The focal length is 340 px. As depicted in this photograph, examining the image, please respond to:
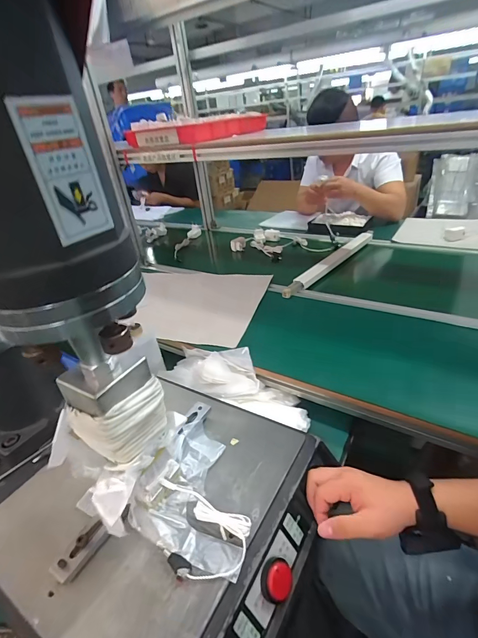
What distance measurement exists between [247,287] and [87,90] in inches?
30.24

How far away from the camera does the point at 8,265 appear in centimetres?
26.6

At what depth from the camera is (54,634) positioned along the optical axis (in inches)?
14.74

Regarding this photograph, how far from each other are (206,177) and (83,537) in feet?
4.593

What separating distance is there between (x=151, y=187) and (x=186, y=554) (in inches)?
100.28

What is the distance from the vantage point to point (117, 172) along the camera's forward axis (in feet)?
3.645

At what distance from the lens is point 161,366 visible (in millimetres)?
793

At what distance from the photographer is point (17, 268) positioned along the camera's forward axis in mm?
268

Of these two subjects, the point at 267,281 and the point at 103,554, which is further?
the point at 267,281

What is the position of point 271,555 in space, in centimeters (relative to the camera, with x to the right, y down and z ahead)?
(4.2, 29.9, 44.6)

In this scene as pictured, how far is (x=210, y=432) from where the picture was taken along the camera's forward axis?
0.579 metres

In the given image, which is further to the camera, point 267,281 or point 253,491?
point 267,281

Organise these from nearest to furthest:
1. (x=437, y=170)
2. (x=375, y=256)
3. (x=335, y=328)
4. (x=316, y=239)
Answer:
(x=335, y=328) < (x=375, y=256) < (x=316, y=239) < (x=437, y=170)

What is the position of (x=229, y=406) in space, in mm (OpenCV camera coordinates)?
(-17, 158, 625)

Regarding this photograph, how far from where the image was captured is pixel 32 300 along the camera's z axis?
0.283 metres

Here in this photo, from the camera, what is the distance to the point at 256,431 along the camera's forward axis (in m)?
0.562

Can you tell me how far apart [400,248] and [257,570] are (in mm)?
1045

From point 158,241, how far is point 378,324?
1133 millimetres

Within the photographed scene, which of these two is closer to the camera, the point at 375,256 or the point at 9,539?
the point at 9,539

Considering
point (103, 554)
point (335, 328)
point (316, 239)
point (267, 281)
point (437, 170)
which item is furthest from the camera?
point (437, 170)

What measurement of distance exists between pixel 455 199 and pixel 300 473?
2499 millimetres

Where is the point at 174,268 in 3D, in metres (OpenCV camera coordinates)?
(-0.229, -0.180, 1.209)

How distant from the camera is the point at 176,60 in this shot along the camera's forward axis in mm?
1307
